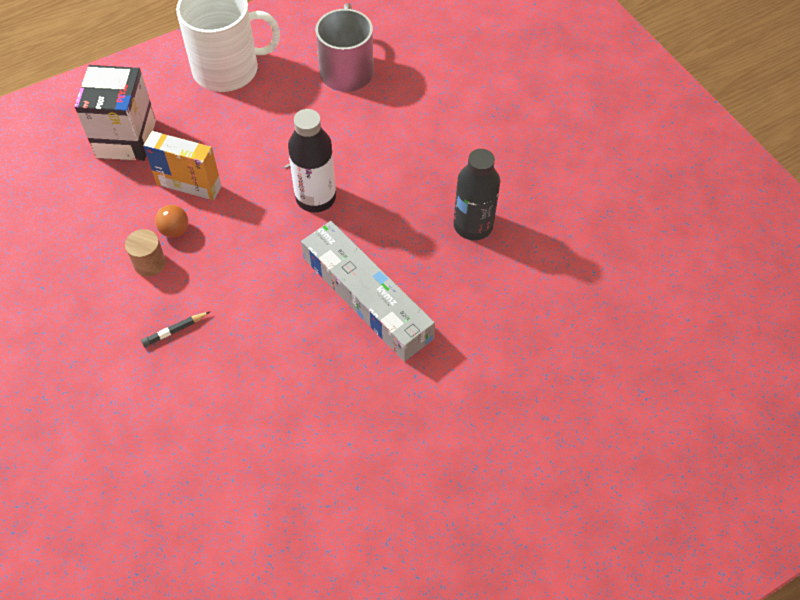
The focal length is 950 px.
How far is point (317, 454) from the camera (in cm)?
102.7
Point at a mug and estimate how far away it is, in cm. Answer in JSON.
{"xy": [348, 61], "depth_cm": 124.9}
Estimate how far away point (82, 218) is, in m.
1.185
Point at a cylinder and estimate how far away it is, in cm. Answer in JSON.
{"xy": [145, 252], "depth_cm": 110.7}
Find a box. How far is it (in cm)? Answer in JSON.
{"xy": [183, 165], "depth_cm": 115.5}
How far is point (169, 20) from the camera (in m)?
2.360
